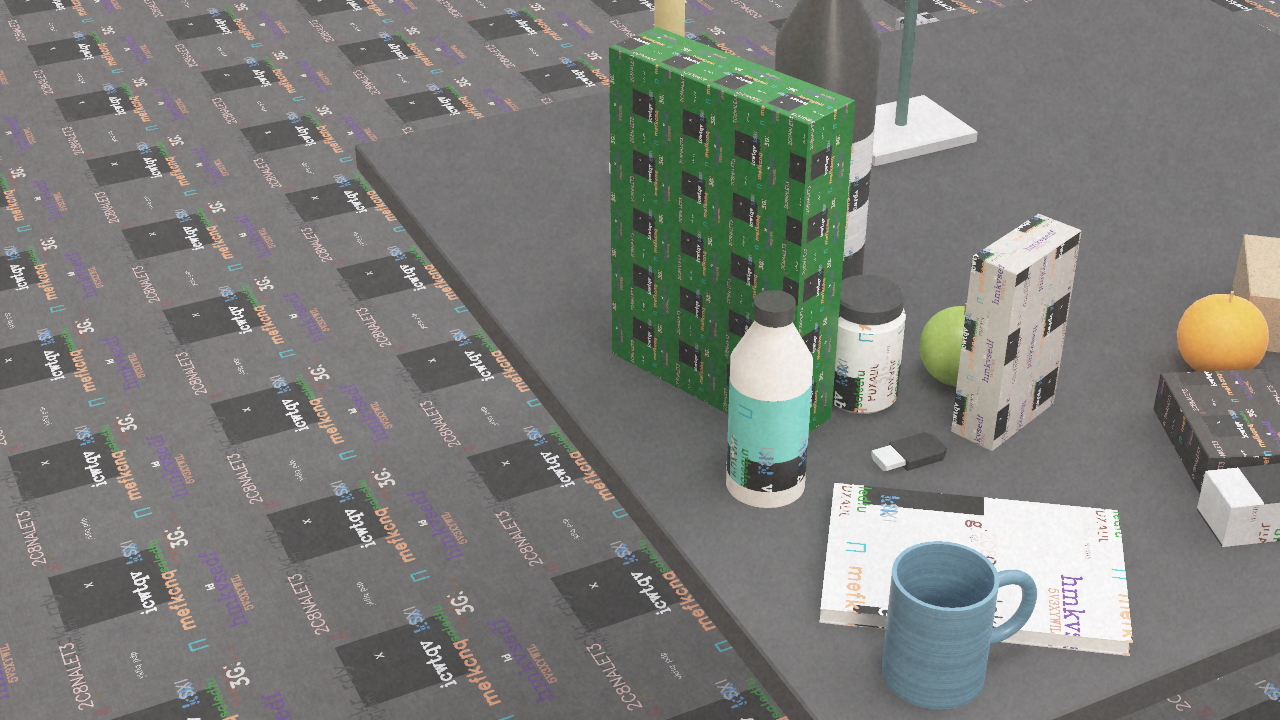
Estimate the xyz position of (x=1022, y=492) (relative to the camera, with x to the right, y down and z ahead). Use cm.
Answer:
(29.1, 10.1, 133.2)

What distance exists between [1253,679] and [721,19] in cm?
216.9

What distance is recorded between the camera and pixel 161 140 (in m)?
3.42

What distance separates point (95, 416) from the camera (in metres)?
2.65

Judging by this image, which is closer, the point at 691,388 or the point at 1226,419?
the point at 1226,419

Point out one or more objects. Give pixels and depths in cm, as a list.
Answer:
- bottle (769, 406): 126.4 cm
- plug (910, 452): 135.7 cm

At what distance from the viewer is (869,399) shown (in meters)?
1.40

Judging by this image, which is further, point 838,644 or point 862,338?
point 862,338

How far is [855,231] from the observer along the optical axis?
1.53 meters

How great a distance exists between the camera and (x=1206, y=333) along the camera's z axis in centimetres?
142.4

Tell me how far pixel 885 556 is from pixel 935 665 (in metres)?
0.14

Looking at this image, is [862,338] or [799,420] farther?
[862,338]

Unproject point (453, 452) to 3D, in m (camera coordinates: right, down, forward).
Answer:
(-0.275, 0.136, 2.578)

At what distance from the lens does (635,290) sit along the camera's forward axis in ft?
4.70

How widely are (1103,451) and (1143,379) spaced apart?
0.375ft

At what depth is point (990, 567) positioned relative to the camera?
3.703ft

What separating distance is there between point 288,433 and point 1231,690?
1.37 m

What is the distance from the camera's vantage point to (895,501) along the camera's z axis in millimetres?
1302
